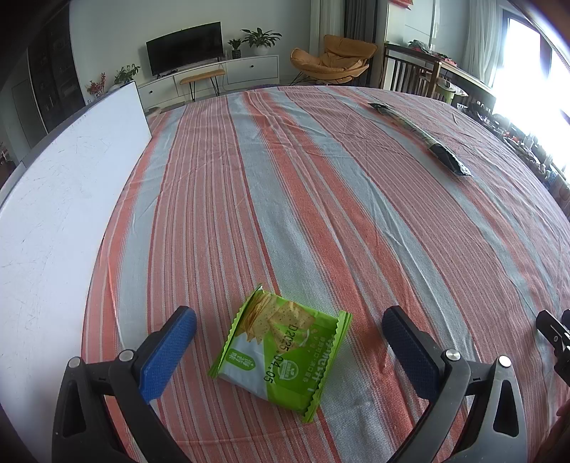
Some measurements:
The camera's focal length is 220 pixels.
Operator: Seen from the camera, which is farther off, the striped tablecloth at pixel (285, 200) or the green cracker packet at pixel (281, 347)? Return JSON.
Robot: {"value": "striped tablecloth"}
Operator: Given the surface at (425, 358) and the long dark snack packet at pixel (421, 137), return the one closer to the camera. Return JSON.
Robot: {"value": "surface at (425, 358)"}
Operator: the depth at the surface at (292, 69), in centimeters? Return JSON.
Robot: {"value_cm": 201.1}
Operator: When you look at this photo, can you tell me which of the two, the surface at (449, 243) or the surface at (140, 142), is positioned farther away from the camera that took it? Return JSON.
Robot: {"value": "surface at (140, 142)"}
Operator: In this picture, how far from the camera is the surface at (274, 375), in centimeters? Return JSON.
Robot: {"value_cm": 8.6}
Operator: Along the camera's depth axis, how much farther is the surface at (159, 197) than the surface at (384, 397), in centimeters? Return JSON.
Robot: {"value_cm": 8.9}
